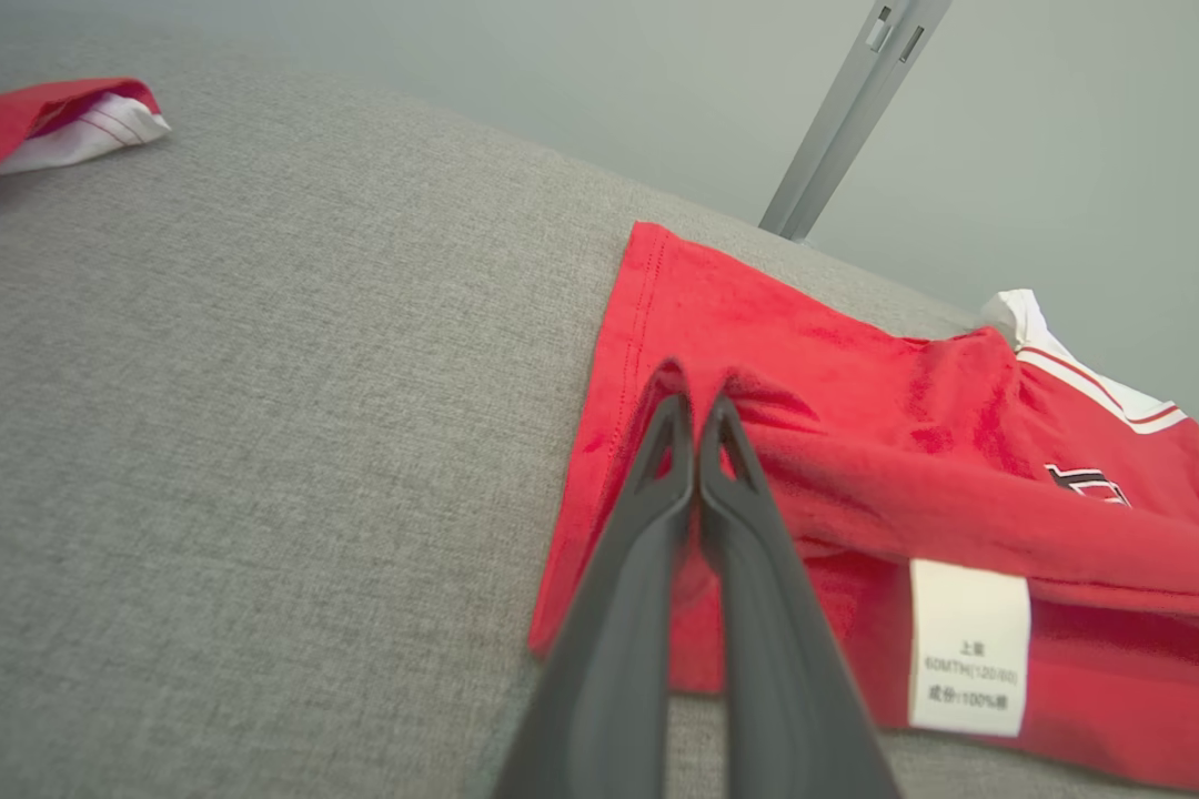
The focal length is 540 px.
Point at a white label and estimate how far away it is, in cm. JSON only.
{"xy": [971, 603], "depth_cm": 11.6}
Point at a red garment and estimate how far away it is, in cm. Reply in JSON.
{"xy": [88, 112], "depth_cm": 17.8}
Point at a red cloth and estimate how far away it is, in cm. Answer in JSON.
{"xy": [951, 440], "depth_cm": 24.2}
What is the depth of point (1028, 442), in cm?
25.2
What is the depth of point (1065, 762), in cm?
15.9
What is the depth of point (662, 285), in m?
0.24
